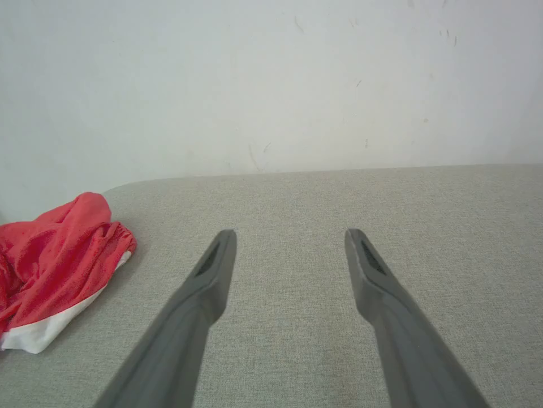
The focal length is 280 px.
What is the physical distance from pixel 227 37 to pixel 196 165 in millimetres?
288

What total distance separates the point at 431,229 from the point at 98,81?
0.66 metres

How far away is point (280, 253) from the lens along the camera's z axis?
311mm

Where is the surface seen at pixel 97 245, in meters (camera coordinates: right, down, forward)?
(-0.174, 0.041, 0.298)

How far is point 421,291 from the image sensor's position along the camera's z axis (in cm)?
24.8

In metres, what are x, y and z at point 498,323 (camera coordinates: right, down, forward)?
(0.190, 0.101, 0.216)

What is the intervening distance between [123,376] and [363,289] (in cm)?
5.9

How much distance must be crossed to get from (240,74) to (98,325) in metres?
0.47

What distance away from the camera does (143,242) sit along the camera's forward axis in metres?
0.37

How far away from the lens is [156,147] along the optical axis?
66.2cm

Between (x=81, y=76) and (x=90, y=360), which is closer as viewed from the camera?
(x=90, y=360)

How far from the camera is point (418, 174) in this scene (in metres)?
0.44

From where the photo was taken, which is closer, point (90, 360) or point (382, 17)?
point (90, 360)

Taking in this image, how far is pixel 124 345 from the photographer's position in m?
0.25

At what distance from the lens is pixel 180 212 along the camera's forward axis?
0.42 metres

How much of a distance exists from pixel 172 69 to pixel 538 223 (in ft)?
2.12

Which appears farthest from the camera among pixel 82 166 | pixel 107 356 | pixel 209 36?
pixel 82 166

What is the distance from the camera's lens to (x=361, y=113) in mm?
577

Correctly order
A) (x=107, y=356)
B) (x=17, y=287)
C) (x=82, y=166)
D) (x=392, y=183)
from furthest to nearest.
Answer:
(x=82, y=166), (x=392, y=183), (x=17, y=287), (x=107, y=356)

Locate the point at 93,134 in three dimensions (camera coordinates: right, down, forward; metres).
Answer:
(-0.394, -0.155, 0.656)

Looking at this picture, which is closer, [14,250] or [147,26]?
[14,250]

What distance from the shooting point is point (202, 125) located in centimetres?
62.3

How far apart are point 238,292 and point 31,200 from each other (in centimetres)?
77.8
